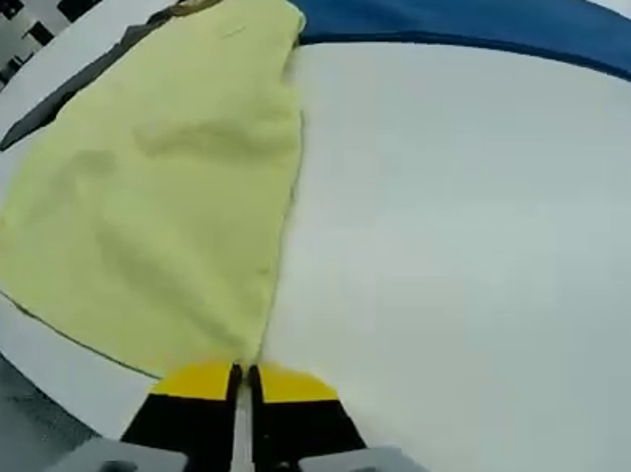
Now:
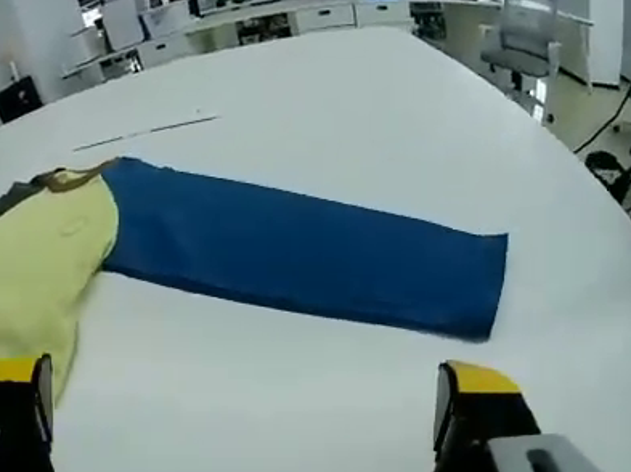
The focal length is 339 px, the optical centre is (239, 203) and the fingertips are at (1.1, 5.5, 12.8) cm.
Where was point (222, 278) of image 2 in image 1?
[463, 27]
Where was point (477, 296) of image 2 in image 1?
out of view
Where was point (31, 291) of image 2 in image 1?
[205, 87]
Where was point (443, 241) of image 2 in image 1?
[629, 26]
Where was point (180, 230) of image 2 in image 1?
[386, 0]
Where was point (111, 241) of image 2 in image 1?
[301, 20]
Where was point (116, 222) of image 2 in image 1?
[294, 8]
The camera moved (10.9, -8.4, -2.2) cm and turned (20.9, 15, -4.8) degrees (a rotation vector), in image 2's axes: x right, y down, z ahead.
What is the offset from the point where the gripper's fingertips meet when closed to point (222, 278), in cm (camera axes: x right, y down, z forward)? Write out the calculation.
Same point in image 1: (463, 27)
Lens distortion: too large to triangulate
Depth by eye ≈ 23.7 cm
Right of the camera = (x - centre x) · depth / focal length = (222 - 239) · 23.7 / 339 = -1.2 cm
Down from the camera = (y - centre y) · depth / focal length = (278 - 203) · 23.7 / 339 = 5.2 cm
From the fingertips = (right, down, depth) - fingertips = (-1.2, 5.2, 23.7) - (1.1, 5.5, 12.8) = (-2.3, -0.3, 10.9) cm
Between the fingers? no
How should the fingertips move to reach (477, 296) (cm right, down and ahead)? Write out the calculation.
Same point in image 1: out of view, so can't triangulate
Depth by eye ≈ 16.6 cm
Right of the camera ≈ 14.7 cm
Down from the camera ≈ 5.7 cm
From the fingertips = (right, down, depth) - fingertips = (14.7, 5.7, 16.6) - (1.1, 5.5, 12.8) = (13.6, 0.2, 3.8) cm
Between the fingers? no
